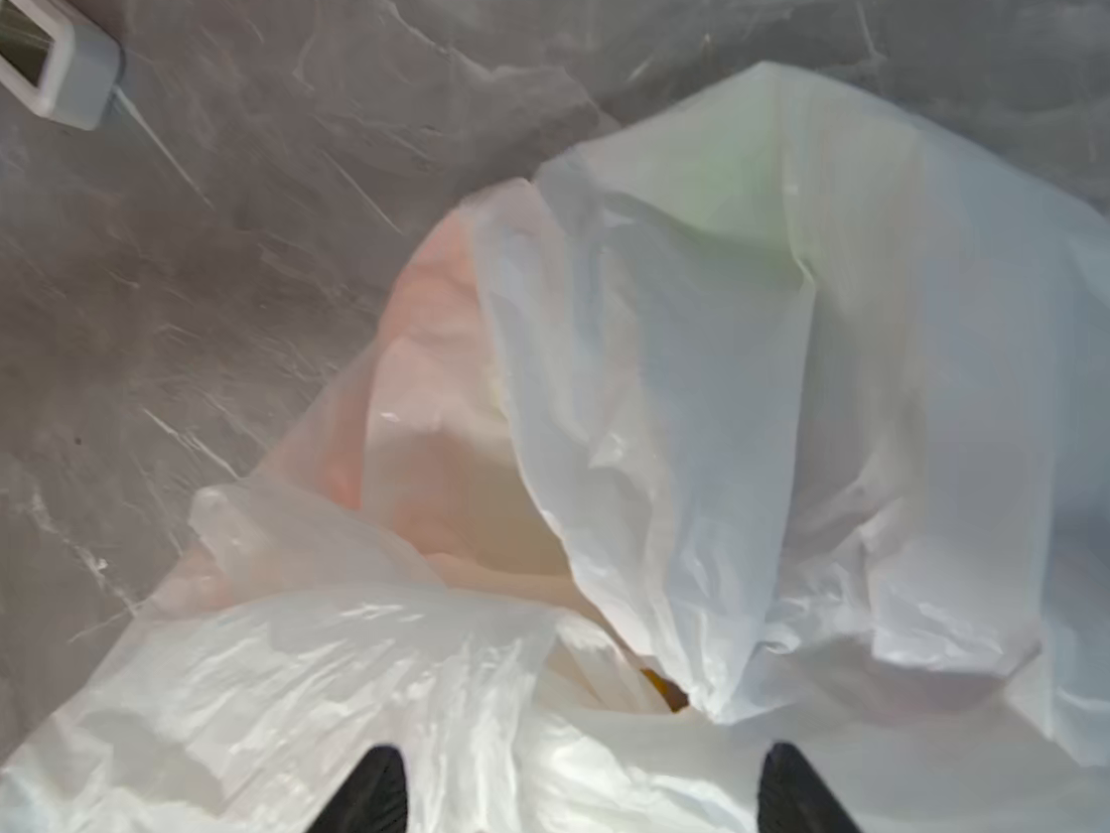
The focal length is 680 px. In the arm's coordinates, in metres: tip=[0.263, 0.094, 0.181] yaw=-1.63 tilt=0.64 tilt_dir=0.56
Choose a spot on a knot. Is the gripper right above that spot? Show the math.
Knot: at (580, 697)
Spot straight below the gripper: (668, 666)
Offset right in the image ~ -0.019 m
Offset up in the image ~ -0.009 m
Image right, in the arm's axes = (cos(yaw), sin(yaw)) = (cos(-1.63), sin(-1.63)) = (-0.059, -0.998)
Image up, in the arm's axes = (-sin(yaw), cos(yaw)) = (0.998, -0.059)
Move = offset right * image right + offset up * image up = -0.019 * (-0.059, -0.998) + (-0.009) * (0.998, -0.059) = (-0.008, 0.019) m
Target = tip + move = (0.263, 0.094) + (-0.008, 0.019) = (0.255, 0.113) m
Length of the move = sqrt((-0.008)**2 + 0.019**2) = 0.021 m
Lined up (within 0.02 m)? 0.021 >= 0.02, so no
